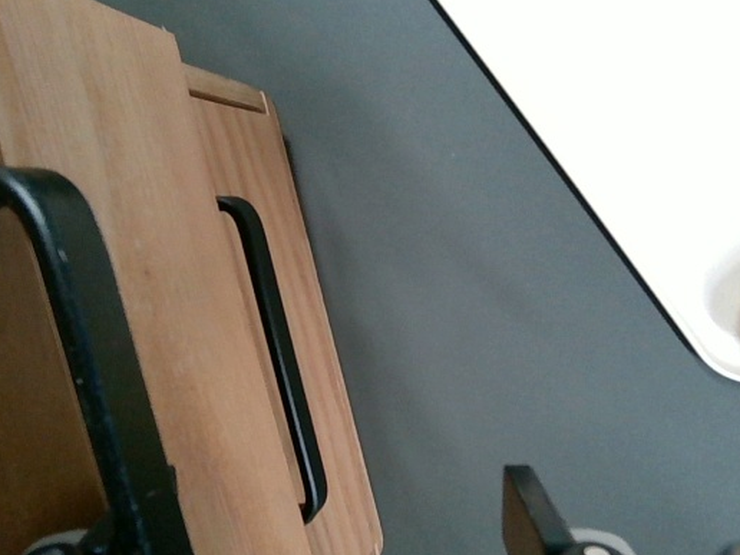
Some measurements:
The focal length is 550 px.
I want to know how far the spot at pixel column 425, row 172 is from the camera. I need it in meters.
0.359 meters
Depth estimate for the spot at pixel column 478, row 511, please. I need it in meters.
0.386 meters
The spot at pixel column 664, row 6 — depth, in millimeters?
299 millimeters
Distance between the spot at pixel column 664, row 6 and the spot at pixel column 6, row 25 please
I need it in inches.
12.1 inches
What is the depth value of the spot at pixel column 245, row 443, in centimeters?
20.4 centimeters
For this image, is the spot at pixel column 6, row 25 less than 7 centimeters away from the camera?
no
